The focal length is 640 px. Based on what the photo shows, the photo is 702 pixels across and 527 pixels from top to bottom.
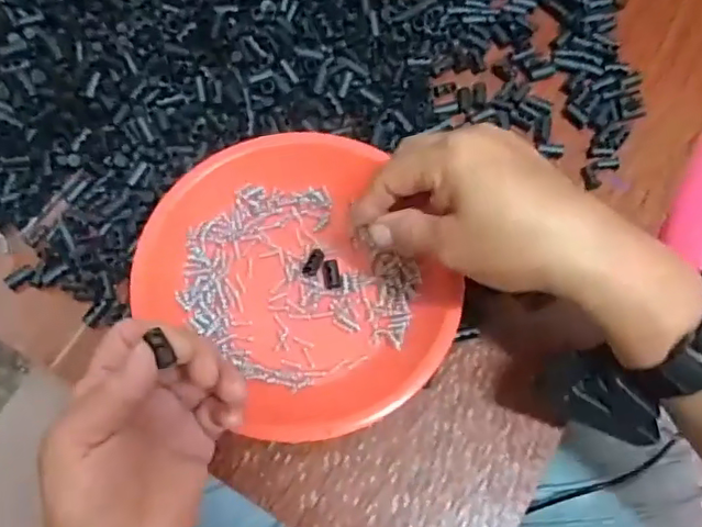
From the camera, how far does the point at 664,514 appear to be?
0.438 metres

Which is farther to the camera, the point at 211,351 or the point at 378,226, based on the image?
the point at 378,226

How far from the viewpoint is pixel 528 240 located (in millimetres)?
296

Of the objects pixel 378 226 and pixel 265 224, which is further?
pixel 265 224

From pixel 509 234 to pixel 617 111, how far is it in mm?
220

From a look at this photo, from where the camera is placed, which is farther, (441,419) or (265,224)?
(265,224)

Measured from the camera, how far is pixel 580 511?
0.444 meters

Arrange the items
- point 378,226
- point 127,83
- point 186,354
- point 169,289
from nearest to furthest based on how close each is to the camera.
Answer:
point 186,354, point 378,226, point 169,289, point 127,83

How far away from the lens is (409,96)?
0.461 metres

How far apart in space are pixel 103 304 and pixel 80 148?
108 mm

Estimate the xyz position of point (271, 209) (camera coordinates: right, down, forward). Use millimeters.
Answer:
(-53, -35, 431)

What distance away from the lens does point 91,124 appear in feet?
1.414

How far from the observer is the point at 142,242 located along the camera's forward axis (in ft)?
1.307

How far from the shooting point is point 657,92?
18.50 inches

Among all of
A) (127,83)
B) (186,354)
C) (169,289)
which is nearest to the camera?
(186,354)

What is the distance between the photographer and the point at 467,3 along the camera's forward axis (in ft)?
1.626

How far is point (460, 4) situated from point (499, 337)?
10.16 inches

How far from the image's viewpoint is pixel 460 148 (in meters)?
0.309

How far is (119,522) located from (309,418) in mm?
120

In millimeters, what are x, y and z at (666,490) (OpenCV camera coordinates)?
(220, 160, 444)

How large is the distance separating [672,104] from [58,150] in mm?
423

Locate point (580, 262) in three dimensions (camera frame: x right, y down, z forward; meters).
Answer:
(0.104, 0.001, 0.293)

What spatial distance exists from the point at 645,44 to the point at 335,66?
0.229 meters
